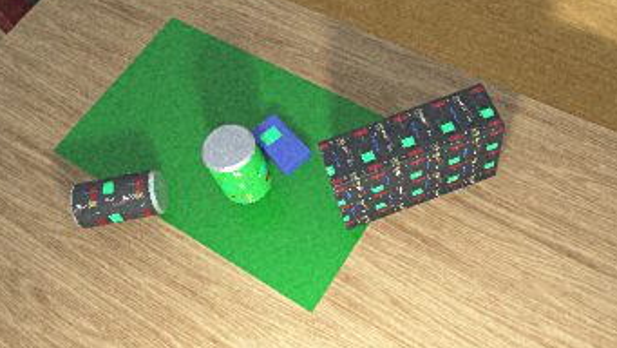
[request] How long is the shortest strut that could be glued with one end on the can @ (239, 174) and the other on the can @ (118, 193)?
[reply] Approx. 3.3 inches
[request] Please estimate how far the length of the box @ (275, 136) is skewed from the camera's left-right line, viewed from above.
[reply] Approx. 51°
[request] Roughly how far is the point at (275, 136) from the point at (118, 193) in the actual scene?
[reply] Approx. 9.3 inches
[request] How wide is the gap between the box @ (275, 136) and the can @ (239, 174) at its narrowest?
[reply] Approx. 0.4 inches
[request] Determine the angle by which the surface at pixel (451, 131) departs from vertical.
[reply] Approx. 89°
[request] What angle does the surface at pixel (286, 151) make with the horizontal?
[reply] Approx. 0°
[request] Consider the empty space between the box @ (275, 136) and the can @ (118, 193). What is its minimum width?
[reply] Approx. 5.6 inches
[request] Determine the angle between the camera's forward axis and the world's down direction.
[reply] Approx. 28°
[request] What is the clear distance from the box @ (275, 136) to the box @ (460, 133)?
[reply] Approx. 2.5 inches
